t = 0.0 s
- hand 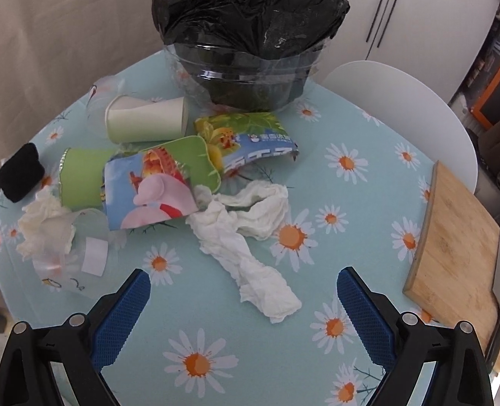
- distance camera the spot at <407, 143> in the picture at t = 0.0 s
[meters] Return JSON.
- {"result_m": 0.332}
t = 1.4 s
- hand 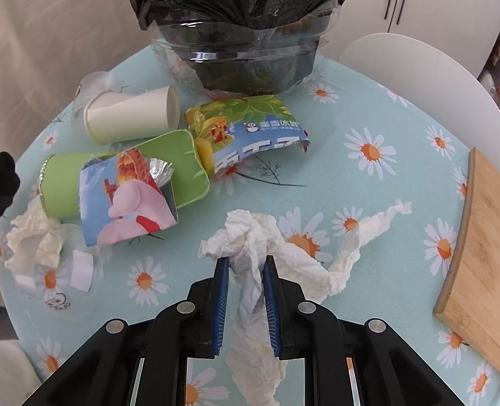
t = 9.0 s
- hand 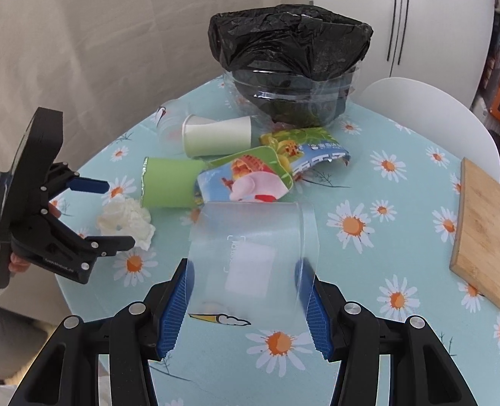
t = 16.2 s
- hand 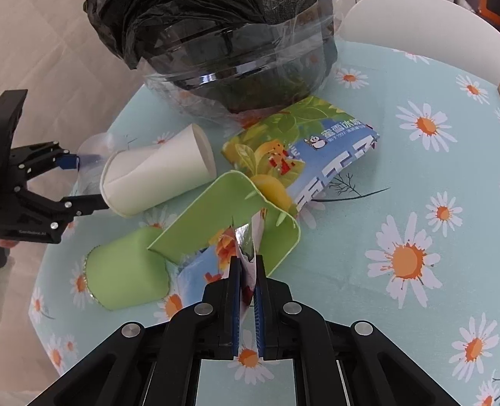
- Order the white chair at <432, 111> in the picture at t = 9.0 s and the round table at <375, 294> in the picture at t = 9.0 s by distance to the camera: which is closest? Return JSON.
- {"result": "round table"}
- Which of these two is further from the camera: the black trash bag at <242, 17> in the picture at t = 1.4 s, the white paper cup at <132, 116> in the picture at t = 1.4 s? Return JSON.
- {"result": "white paper cup"}
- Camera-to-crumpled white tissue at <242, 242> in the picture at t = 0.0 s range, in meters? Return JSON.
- {"result_m": 0.188}
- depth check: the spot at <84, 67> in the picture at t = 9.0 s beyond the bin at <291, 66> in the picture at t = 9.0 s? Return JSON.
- {"result": true}
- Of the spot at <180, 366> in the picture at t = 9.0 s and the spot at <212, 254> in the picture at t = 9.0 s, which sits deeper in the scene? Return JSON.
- {"result": "spot at <180, 366> in the picture at t = 9.0 s"}
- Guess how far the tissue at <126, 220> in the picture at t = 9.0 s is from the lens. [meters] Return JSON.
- {"result_m": 0.238}
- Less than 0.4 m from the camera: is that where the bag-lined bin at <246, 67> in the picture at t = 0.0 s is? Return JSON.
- {"result": true}
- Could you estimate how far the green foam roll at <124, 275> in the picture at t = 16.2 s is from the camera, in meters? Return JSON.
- {"result_m": 0.158}
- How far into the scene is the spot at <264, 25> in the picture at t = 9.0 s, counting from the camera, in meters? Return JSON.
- {"result_m": 0.199}
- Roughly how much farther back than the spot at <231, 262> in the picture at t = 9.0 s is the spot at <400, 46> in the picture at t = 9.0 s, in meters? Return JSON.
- {"result_m": 0.705}
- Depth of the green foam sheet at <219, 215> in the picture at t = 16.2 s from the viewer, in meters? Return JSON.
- {"result_m": 0.165}
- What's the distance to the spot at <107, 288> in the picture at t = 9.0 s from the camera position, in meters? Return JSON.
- {"result_m": 0.227}
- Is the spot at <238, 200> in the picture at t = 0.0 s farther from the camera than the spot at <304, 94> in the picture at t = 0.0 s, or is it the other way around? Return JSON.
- {"result": "spot at <304, 94> in the picture at t = 0.0 s"}
